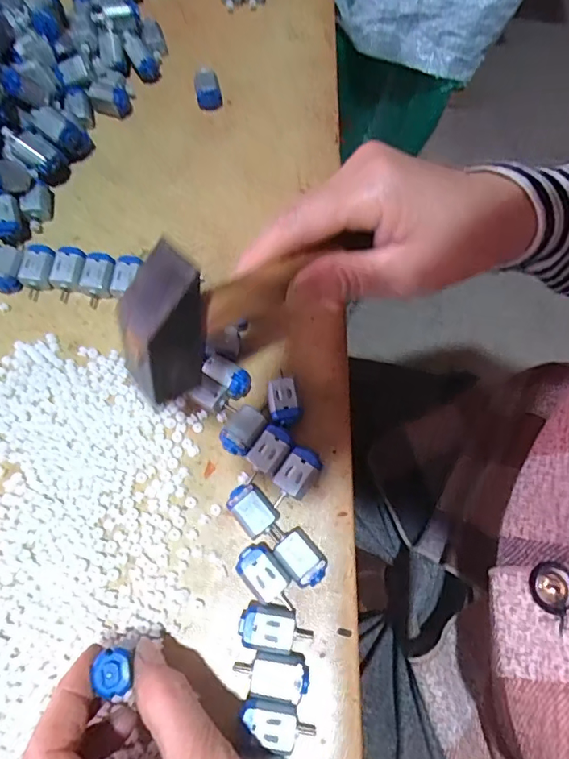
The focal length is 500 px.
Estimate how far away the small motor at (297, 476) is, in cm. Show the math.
Opposite edges: (312, 451), (282, 495)
Actual size ≈ 3.0 cm
Apparent size = √((312 - 282)² + (495 - 451)²) = 53 px
Distance = focal length × actual size / apparent size = 500 × 3.0 / 53 = 28.3 cm
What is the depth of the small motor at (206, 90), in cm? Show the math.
Opposite edges: (203, 68), (212, 111)
Actual size ≈ 3.4 cm
Apparent size = √((212 - 203)² + (111 - 68)²) = 44 px
Distance = focal length × actual size / apparent size = 500 × 3.4 / 44 = 38.6 cm
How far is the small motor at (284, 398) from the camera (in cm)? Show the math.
Opposite edges: (279, 376), (289, 428)
Actual size ≈ 3.1 cm
Apparent size = √((289 - 279)² + (428 - 376)²) = 53 px
Distance = focal length × actual size / apparent size = 500 × 3.1 / 53 = 29.2 cm
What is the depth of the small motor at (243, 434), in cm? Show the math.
Opposite edges: (256, 409), (226, 451)
Actual size ≈ 3.0 cm
Apparent size = √((256 - 226)² + (451 - 409)²) = 52 px
Distance = focal length × actual size / apparent size = 500 × 3.0 / 52 = 28.8 cm
